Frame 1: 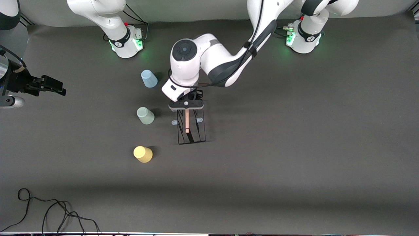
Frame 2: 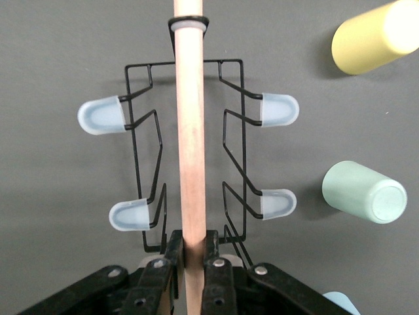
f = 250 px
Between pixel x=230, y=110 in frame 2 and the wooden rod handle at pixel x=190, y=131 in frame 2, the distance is 224 mm.
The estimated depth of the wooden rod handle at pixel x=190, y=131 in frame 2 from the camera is 135 mm.
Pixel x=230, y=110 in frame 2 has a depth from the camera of 350 mm.
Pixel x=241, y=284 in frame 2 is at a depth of 111 mm.
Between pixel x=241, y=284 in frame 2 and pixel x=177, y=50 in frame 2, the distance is 116 mm.
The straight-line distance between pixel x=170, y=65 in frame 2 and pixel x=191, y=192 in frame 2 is 241 mm.
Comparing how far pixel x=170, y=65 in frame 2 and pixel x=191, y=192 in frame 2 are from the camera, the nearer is pixel x=191, y=192 in frame 2.
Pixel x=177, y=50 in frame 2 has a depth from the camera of 130 mm.
